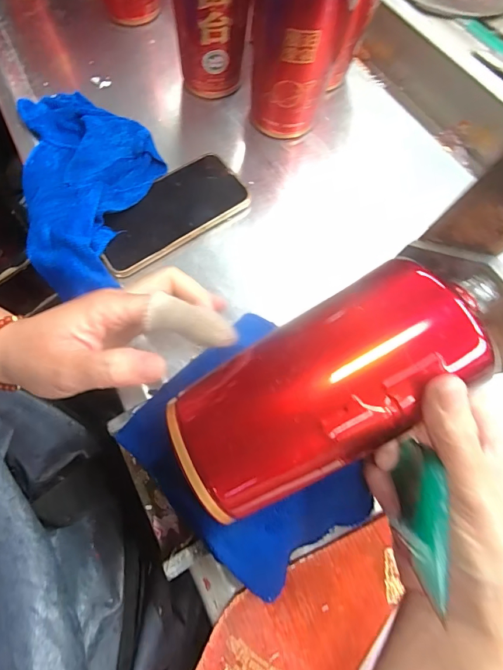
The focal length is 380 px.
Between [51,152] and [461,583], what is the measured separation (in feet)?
1.54

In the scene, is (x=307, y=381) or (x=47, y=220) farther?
(x=47, y=220)

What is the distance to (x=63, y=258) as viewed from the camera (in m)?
0.31

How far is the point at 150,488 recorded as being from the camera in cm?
28.7

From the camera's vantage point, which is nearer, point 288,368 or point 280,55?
point 288,368

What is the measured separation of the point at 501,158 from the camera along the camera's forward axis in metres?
0.19

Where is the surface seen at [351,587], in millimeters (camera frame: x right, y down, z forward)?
(62, 159, 293)

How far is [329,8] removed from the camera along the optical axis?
26.7 centimetres

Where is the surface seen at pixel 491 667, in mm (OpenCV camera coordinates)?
(98, 135, 203)

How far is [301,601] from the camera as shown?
0.29 metres

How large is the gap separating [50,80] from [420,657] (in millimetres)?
598

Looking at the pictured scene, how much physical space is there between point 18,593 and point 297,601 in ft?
0.57

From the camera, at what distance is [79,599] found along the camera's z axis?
29.0cm

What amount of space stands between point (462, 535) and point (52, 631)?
0.23 metres

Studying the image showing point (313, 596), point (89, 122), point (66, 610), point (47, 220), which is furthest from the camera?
point (89, 122)

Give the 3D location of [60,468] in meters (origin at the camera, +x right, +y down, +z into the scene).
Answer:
(-0.152, 0.100, 0.302)

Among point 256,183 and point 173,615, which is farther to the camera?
point 256,183

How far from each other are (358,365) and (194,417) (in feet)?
0.31

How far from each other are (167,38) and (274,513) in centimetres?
54.1

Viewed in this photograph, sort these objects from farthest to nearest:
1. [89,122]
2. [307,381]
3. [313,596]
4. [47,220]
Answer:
[89,122] > [47,220] > [313,596] > [307,381]

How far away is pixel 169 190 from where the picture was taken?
359 millimetres

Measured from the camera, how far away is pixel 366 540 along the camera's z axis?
0.30m

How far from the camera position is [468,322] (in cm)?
21.2
